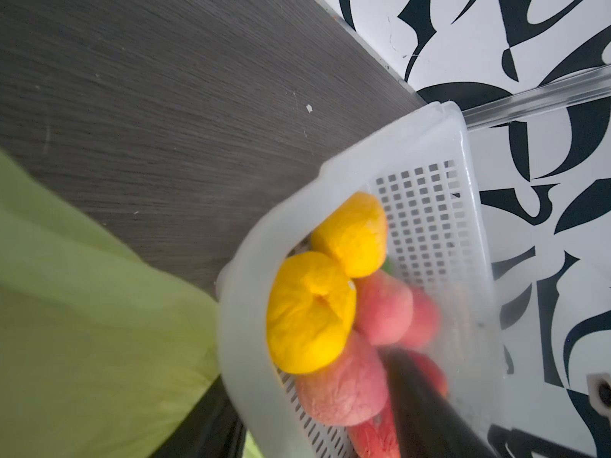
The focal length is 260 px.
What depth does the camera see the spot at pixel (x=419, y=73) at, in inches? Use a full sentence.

In this image, the depth of the spot at pixel (x=419, y=73) is roughly 15.9 in.

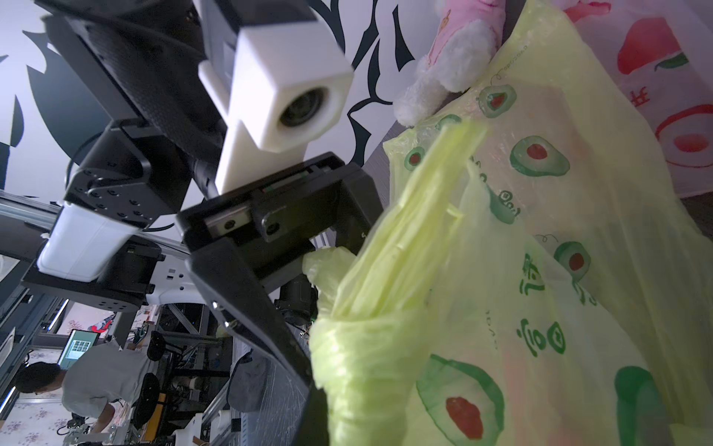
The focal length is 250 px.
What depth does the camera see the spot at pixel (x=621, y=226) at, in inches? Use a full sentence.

In this image, the depth of the spot at pixel (x=621, y=226) is roughly 8.7 in.

